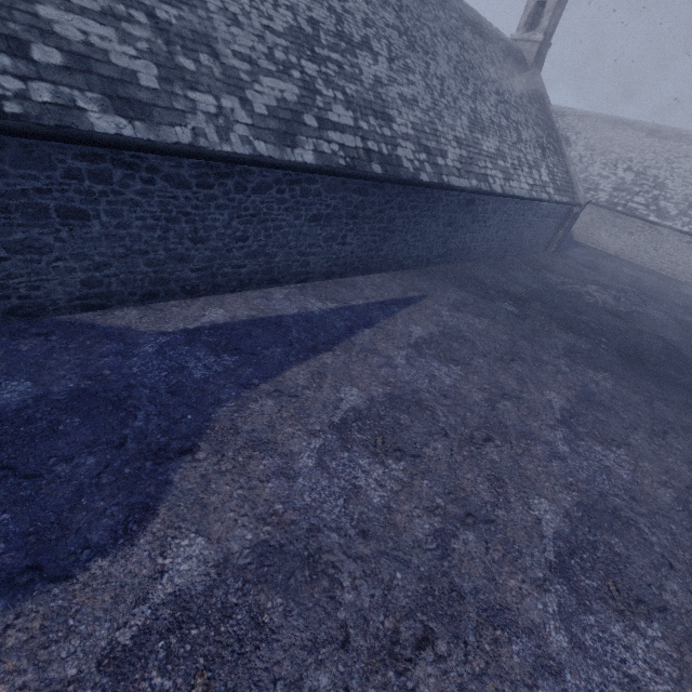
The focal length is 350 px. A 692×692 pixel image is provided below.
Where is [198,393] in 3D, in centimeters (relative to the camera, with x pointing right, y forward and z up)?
(-224, 525, -71)

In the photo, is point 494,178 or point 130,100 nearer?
point 130,100

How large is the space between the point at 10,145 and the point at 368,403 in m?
6.12

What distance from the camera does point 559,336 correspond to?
10.5 meters

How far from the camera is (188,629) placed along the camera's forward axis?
301cm

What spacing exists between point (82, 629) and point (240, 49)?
914 centimetres

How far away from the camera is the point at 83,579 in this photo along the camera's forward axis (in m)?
3.12

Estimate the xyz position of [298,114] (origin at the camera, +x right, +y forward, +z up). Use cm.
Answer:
(-100, 738, 495)

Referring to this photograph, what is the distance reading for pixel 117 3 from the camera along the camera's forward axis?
216 inches

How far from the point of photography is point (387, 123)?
9406mm

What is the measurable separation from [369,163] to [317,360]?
5241 mm

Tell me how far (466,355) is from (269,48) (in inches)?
314

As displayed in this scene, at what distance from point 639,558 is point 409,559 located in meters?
3.38

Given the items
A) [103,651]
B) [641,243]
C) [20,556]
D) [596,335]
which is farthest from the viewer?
[641,243]

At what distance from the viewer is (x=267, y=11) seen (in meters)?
7.61

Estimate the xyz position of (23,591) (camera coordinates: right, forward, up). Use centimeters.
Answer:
(-276, 296, -210)

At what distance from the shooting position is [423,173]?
9984mm

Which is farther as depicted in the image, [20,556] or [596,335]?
[596,335]

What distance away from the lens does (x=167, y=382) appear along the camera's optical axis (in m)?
5.27

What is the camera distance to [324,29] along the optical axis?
8703 millimetres

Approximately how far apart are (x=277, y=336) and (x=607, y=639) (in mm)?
6272

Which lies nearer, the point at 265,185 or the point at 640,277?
the point at 265,185

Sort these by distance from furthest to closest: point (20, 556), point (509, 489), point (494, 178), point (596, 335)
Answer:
1. point (494, 178)
2. point (596, 335)
3. point (509, 489)
4. point (20, 556)
